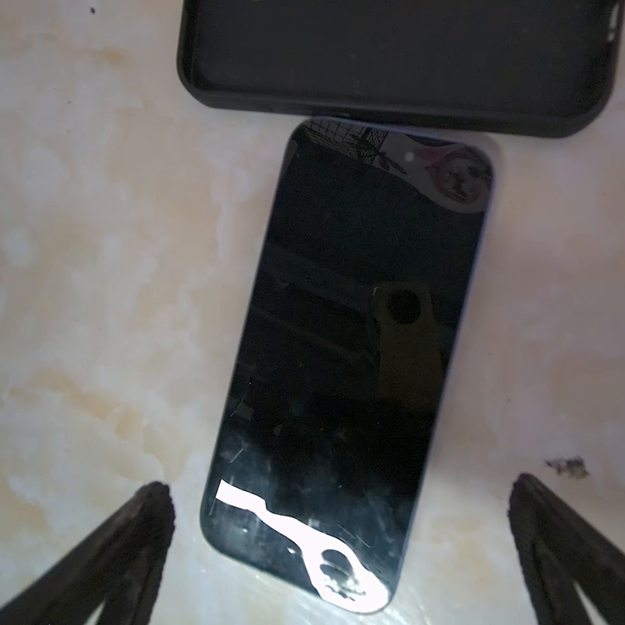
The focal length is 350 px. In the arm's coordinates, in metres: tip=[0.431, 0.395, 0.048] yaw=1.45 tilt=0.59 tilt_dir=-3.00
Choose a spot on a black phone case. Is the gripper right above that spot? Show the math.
Black phone case: at (501, 66)
Going straight down, the gripper lands at: (347, 465)
Offset right in the picture ≈ 0.053 m
Offset up in the picture ≈ 0.124 m
Picture right, in the arm's axes = (cos(yaw), sin(yaw)) = (cos(1.45), sin(1.45)) = (0.121, 0.993)
Picture up, in the arm's axes = (-sin(yaw), cos(yaw)) = (-0.993, 0.121)
Move = offset right · picture right + offset up · picture up = 0.053 · (0.121, 0.993) + 0.124 · (-0.993, 0.121) = (-0.117, 0.068) m
New position = tip + move = (0.431, 0.395) + (-0.117, 0.068) = (0.314, 0.463) m
Length of the move = √((-0.117)² + 0.068²) = 0.135 m
Lined up (within 0.02 m)? 0.135 ≥ 0.02, so no
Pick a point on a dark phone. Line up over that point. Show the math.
Dark phone: at (383, 194)
Going straight down, the gripper lands at: (347, 465)
Offset right in the picture ≈ 0.014 m
Offset up in the picture ≈ 0.085 m
Picture right, in the arm's axes = (cos(yaw), sin(yaw)) = (cos(1.45), sin(1.45)) = (0.121, 0.993)
Picture up, in the arm's axes = (-sin(yaw), cos(yaw)) = (-0.993, 0.121)
Move = offset right · picture right + offset up · picture up = 0.014 · (0.121, 0.993) + 0.085 · (-0.993, 0.121) = (-0.083, 0.024) m
New position = tip + move = (0.431, 0.395) + (-0.083, 0.024) = (0.348, 0.419) m
Length of the move = √((-0.083)² + 0.024²) = 0.086 m
Already lined up (within 0.02 m)? 0.086 ≥ 0.02, so no
